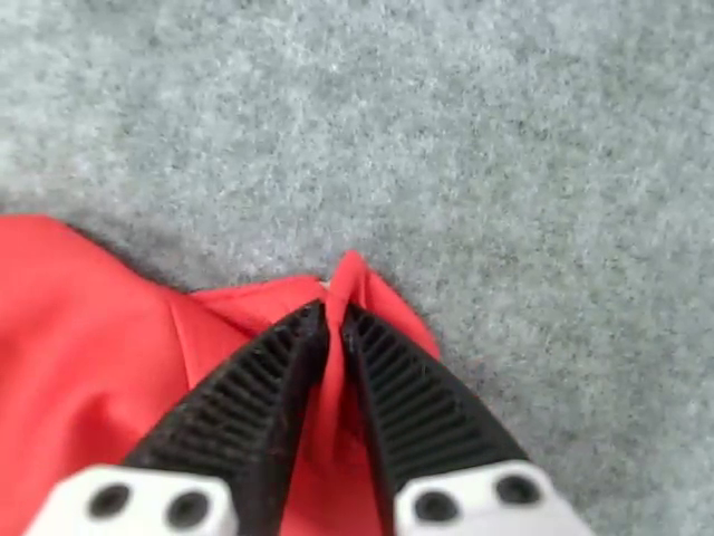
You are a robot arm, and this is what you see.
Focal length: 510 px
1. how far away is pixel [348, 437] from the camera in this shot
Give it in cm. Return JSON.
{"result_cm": 12.9}
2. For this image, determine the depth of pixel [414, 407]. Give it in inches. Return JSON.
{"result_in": 3.7}
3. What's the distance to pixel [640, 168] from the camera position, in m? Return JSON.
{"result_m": 0.136}
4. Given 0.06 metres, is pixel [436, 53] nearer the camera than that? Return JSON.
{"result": false}
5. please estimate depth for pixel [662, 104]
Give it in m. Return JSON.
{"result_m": 0.134}
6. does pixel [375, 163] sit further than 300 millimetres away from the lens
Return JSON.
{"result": false}
